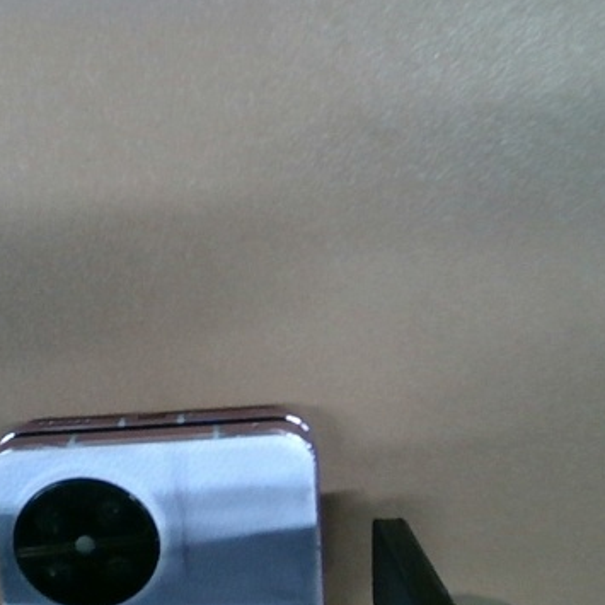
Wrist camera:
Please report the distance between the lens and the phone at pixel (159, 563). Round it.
around 14 cm
